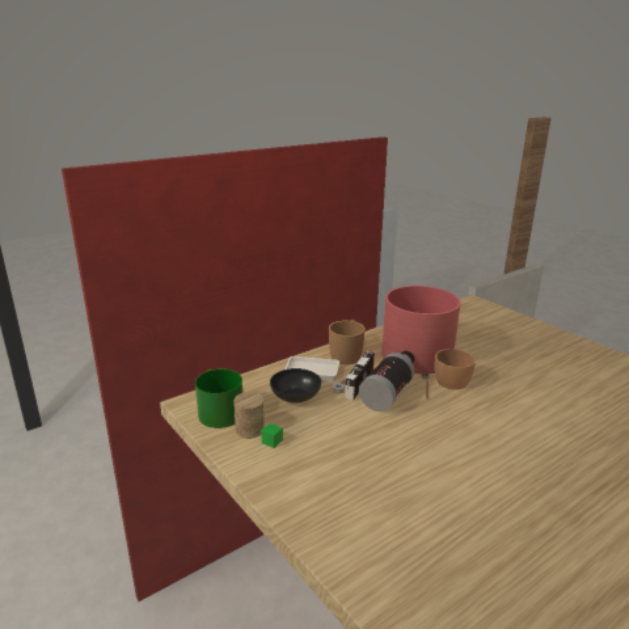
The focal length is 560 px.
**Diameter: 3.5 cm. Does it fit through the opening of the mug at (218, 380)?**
Yes

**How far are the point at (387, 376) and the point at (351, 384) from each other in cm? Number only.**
6.7

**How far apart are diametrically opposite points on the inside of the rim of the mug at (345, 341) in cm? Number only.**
6.5

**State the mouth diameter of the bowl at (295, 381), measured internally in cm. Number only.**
8.7

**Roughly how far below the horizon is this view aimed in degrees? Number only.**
25

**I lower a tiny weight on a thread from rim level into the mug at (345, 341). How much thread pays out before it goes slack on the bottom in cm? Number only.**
6.3

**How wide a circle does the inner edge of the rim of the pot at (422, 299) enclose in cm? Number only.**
13.5

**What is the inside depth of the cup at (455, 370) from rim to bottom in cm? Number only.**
4.6

